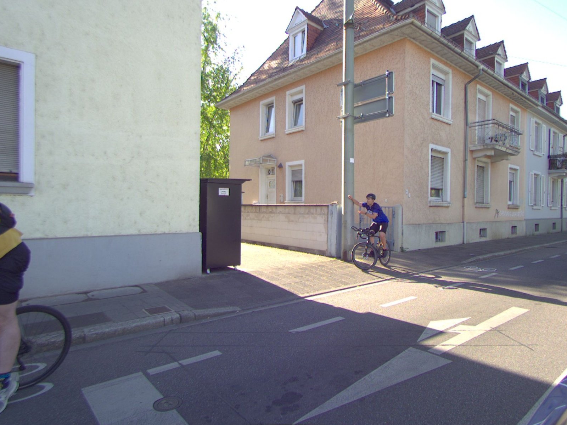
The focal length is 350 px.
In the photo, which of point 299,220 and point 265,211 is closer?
point 299,220

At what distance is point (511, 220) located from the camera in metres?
18.5

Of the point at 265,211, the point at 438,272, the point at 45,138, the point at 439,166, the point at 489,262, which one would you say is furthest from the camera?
the point at 439,166

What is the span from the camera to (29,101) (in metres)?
5.41

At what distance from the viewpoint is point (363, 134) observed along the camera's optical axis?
13387 millimetres

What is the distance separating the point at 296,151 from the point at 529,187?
14346 millimetres

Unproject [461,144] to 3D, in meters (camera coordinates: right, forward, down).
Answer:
(7.48, 14.70, -2.75)

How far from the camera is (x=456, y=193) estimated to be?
14.5 meters

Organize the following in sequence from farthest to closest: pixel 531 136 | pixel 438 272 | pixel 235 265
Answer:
pixel 531 136 > pixel 438 272 > pixel 235 265

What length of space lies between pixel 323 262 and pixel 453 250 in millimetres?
5841

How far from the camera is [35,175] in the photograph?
18.0 feet

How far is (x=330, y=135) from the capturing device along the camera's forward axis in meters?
14.7

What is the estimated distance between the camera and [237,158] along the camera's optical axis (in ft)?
66.7

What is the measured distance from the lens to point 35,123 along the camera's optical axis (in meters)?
5.48

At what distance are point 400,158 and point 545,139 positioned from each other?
16.3 m

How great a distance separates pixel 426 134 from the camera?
42.4ft

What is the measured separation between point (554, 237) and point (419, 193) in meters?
10.8

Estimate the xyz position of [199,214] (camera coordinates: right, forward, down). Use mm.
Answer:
(-1829, 7654, 36)

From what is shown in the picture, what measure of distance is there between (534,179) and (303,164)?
15008 millimetres

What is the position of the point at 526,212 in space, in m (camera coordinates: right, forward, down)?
(14.01, 20.11, -0.01)

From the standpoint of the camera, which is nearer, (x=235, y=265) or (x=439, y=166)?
(x=235, y=265)

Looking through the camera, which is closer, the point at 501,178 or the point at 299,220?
the point at 299,220

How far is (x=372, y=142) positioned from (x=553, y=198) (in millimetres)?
18020
